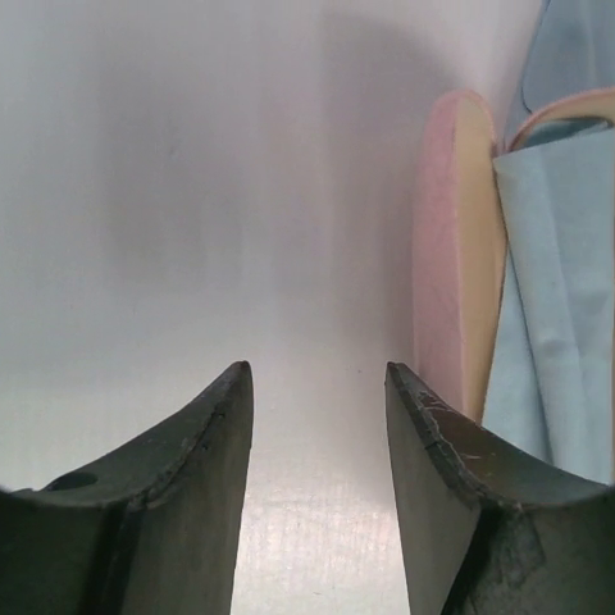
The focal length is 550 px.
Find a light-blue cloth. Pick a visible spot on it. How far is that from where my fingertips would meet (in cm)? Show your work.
Where the fingertips would meet: at (318, 376), depth ≈ 14.9 cm
Light-blue cloth: at (550, 383), depth ≈ 18.4 cm
Forward = object depth − fingertip depth = 18.4 − 14.9 = 3.5 cm
Right of the fingertips ≈ 7.7 cm
Down from the fingertips ≈ 0.7 cm
Distance = √(forward² + right² + down²) = √(3.5² + 7.7² + 0.7²) = 8.5 cm
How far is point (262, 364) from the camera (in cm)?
17.9
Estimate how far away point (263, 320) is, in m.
0.18
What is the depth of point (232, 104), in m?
0.17
